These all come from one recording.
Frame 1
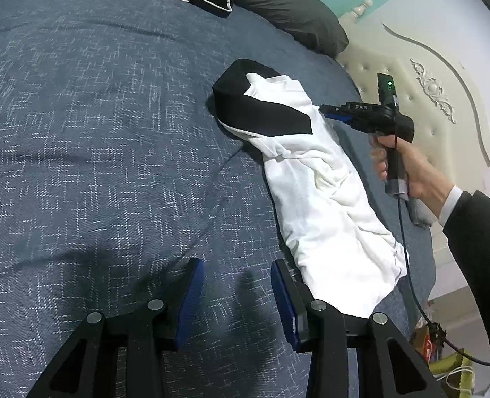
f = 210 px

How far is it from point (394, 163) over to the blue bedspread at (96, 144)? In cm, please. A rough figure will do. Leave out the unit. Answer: 39
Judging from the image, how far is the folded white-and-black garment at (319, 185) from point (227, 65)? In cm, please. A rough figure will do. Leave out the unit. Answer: 21
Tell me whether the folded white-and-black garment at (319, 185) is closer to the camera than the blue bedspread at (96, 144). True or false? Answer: false
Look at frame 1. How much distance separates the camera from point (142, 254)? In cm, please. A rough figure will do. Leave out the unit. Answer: 11
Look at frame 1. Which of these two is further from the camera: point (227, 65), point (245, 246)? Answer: point (227, 65)
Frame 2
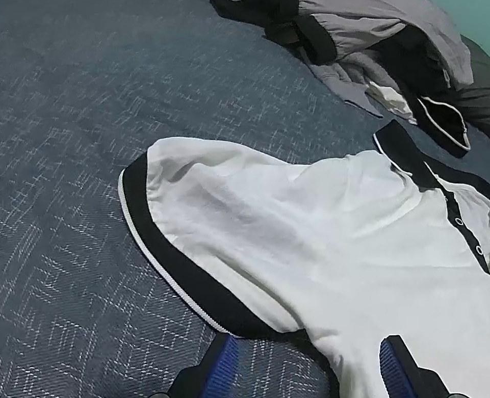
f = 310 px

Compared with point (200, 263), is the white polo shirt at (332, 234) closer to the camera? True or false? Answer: false
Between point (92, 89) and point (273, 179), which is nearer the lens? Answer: point (273, 179)
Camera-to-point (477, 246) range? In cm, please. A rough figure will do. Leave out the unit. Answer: 27
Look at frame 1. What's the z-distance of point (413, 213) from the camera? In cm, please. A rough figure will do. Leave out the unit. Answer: 54
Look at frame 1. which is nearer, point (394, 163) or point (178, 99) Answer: point (178, 99)
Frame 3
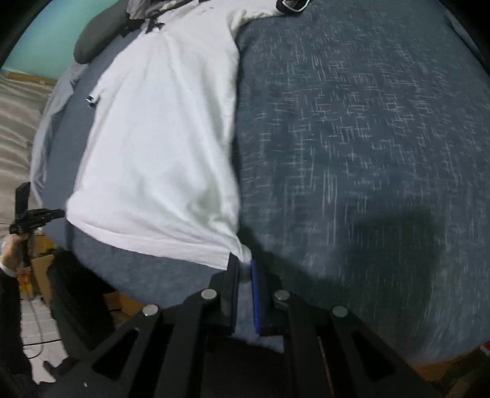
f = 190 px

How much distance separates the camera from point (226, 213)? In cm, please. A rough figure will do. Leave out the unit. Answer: 15
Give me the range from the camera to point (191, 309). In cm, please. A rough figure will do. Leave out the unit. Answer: 7
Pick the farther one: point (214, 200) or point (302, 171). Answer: point (214, 200)
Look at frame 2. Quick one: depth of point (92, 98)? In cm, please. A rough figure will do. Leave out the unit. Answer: 24
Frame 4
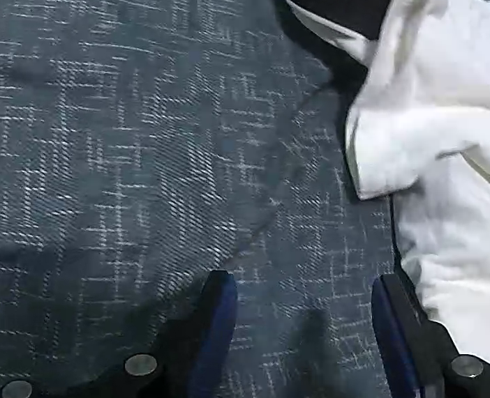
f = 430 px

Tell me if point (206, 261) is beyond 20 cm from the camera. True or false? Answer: false
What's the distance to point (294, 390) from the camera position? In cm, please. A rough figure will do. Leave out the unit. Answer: 15
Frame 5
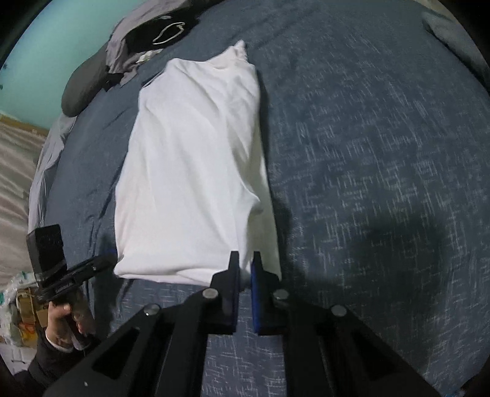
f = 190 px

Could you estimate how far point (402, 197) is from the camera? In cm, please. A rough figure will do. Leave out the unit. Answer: 10
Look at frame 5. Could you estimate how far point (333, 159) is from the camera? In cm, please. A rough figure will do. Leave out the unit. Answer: 14
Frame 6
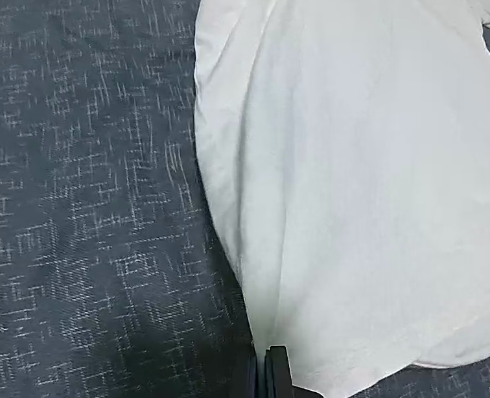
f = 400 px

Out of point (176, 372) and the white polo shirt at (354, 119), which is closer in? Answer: point (176, 372)
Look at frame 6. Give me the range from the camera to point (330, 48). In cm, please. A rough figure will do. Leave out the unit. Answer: 31
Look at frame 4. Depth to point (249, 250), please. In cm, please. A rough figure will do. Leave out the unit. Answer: 16
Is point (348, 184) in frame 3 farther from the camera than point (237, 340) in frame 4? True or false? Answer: false
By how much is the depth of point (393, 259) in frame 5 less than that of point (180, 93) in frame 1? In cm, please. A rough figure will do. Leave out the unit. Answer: 8
